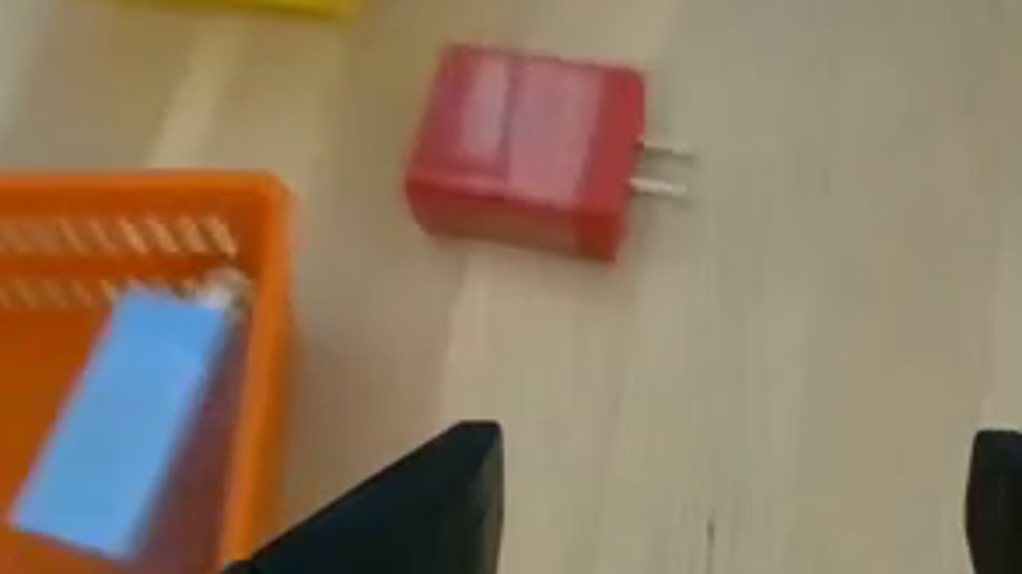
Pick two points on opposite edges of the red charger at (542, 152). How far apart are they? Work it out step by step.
True span ≈ 5.7 cm
Endpoints: (416, 133), (634, 167)
Apparent span = sqrt((634 - 416)^2 + (167 - 133)^2) = 221 px
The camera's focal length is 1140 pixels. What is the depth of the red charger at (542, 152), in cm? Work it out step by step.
Depth = focal length * true span / apparent span = 1140 * 5.7 / 221 = 29.4 cm
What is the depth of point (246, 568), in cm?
7.4
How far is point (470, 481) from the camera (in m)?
0.091
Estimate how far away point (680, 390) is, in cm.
29.0
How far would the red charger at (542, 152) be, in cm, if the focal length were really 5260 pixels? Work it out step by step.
Depth = focal length * true span / apparent span = 5260 * 5.7 / 221 = 135.7 cm
